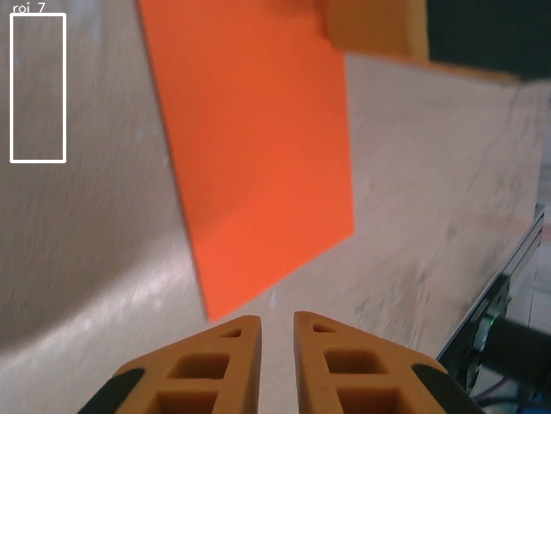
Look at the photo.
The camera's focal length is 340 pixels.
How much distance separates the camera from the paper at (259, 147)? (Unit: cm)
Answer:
13.6
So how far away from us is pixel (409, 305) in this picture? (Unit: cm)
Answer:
26.3
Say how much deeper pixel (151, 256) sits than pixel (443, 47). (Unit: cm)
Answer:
2.1
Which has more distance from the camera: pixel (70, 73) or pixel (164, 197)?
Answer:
pixel (164, 197)
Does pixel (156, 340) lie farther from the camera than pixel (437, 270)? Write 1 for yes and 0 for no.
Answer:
0
